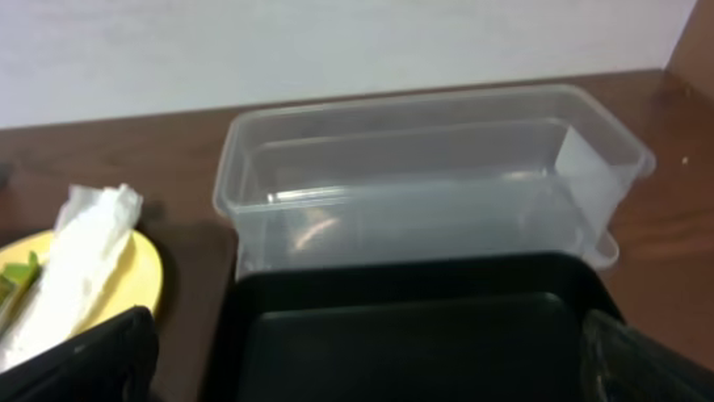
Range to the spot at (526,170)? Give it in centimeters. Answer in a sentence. From where the picture was taken, the spot at (526,170) is about 43.8 centimeters away.
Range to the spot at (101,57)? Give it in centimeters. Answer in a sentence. From where the picture was taken, the spot at (101,57) is about 54.6 centimeters away.
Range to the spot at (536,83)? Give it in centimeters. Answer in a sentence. From where the picture was taken, the spot at (536,83) is about 62.7 centimeters away.
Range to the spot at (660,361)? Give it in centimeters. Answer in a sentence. From where the picture was taken, the spot at (660,361) is about 6.8 centimeters away.
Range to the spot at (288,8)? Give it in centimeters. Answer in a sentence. From where the picture was taken, the spot at (288,8) is about 53.3 centimeters away.
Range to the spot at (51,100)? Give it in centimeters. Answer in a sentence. From where the picture was taken, the spot at (51,100) is about 57.5 centimeters away.
